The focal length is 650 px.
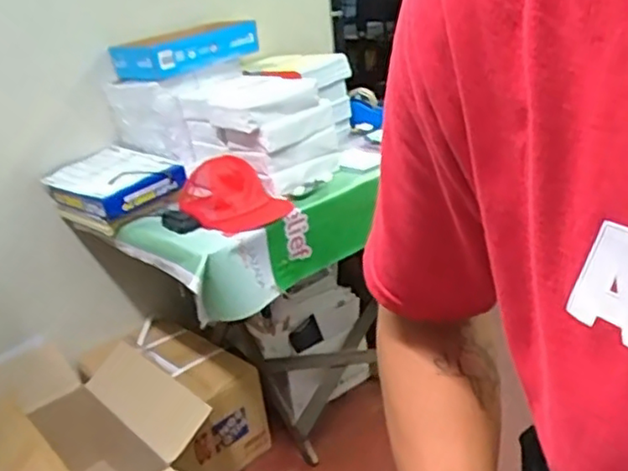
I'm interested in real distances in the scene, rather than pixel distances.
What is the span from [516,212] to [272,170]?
1.232 metres

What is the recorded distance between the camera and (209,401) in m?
1.592

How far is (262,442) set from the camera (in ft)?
5.642

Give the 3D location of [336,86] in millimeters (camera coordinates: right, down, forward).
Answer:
(64, -423, 1852)

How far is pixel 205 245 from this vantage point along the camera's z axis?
1301mm

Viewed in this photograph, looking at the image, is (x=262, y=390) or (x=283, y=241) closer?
(x=283, y=241)

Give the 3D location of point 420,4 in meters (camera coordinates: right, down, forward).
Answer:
(0.043, -0.094, 0.265)

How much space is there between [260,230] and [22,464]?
27.17 inches

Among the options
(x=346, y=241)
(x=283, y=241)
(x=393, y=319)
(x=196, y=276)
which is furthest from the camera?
(x=346, y=241)

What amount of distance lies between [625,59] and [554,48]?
25 mm

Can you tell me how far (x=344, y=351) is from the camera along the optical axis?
1838 mm

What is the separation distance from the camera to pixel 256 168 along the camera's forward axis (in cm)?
148.8

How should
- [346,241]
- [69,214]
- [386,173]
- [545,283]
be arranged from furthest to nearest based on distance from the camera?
1. [69,214]
2. [346,241]
3. [386,173]
4. [545,283]

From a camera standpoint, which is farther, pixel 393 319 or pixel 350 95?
pixel 350 95

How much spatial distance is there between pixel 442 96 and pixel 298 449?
1.582 meters

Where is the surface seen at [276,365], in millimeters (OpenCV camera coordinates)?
(-99, 341, 1703)

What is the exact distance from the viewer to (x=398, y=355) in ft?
1.364

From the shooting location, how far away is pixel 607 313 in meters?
0.217

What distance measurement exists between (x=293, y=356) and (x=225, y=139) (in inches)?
23.92

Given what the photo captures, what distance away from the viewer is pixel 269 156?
1.456 meters

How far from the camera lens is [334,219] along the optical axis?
4.907ft

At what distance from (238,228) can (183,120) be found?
41.3 cm

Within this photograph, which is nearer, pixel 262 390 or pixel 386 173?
pixel 386 173
